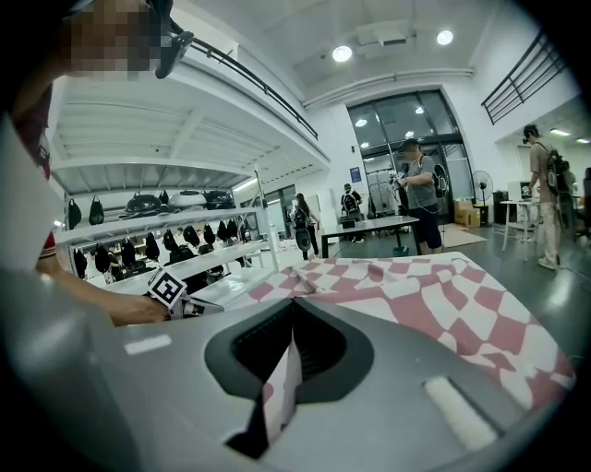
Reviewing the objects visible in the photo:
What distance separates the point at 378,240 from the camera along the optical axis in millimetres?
3430

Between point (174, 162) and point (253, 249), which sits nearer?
point (174, 162)

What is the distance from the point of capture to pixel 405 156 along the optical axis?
1.32 meters

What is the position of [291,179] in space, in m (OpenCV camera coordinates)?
(-0.227, -1.958, 5.083)

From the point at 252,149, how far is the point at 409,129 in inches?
190.48

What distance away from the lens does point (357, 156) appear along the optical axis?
152.26 inches

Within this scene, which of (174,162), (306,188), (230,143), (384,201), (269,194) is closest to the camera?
(174,162)

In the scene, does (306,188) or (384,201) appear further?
(306,188)

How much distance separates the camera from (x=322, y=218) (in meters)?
4.28

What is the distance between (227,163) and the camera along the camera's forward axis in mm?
3069

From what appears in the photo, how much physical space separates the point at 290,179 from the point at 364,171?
263.6cm

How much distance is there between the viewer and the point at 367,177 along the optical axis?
12.714 feet

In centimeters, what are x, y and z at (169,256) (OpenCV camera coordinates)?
(-154.0, 31.1, 131.9)

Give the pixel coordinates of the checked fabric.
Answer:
(416,296)

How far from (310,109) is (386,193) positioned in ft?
13.18

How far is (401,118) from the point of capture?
3176 millimetres

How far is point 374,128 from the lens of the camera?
12.056ft

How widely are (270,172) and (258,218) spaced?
2.61m
